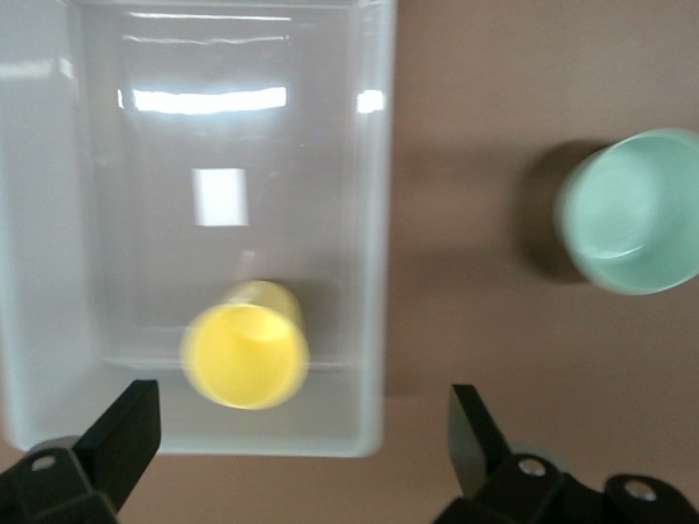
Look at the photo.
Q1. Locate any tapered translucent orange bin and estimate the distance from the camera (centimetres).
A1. No tapered translucent orange bin in view, so I can't say.

Q2. How do I get my jaws over to the bin at (36, 198)? Need all three directions.
A2. Relative to the gripper's fingertips, the bin at (36, 198) is positioned 19.7 centimetres to the left, 6.6 centimetres up and 17.7 centimetres forward.

Q3. In which lateral direction, left or right, does the cup at (246, 355) sit relative to the gripper?
A3. Measured against the claw, the cup at (246, 355) lies left.

